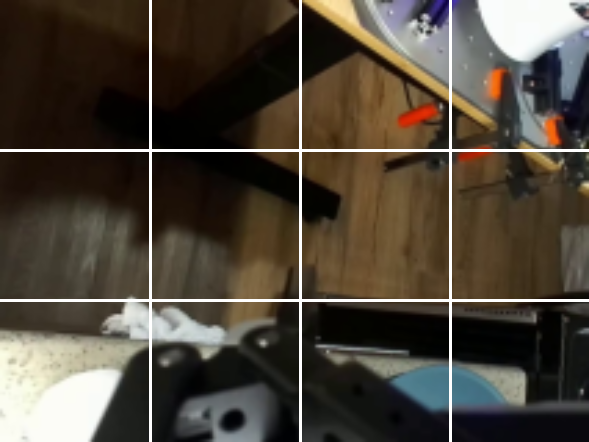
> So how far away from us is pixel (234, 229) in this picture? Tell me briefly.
Close to 1.50 m.
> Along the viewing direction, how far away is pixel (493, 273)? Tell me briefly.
Close to 1.98 m.
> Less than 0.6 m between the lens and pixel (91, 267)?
no
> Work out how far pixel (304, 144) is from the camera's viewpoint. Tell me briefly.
I'd say 1.62 m.
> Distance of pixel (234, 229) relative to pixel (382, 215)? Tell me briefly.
Around 0.51 m.
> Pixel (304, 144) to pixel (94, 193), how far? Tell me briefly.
Around 0.59 m, point to point.
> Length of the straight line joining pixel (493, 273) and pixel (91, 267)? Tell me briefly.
roughly 1.38 m
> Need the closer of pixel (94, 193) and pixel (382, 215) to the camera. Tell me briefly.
That's pixel (94, 193).
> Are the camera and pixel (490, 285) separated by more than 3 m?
no
